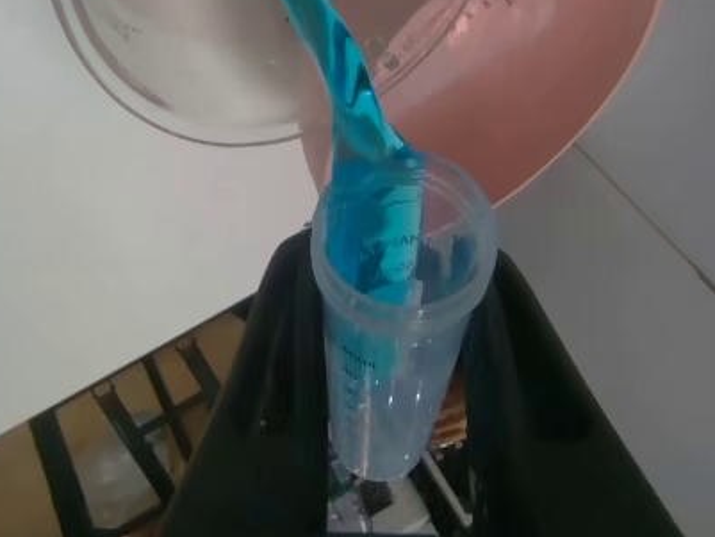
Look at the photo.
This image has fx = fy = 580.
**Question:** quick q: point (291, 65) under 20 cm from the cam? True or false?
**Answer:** false

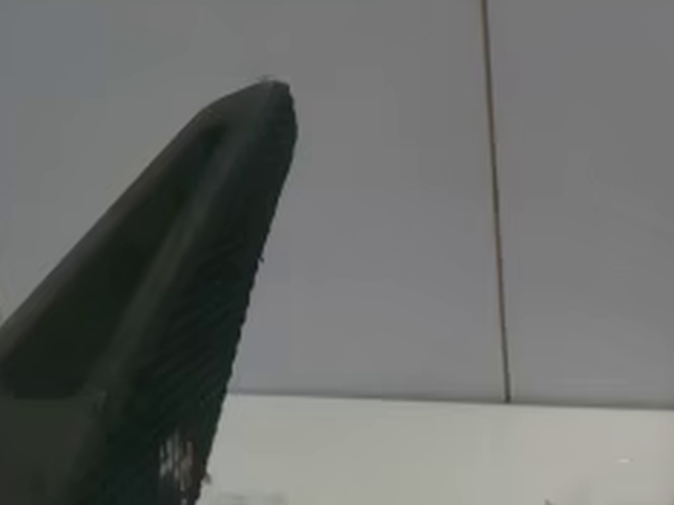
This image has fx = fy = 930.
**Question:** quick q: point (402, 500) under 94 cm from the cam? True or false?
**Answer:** true

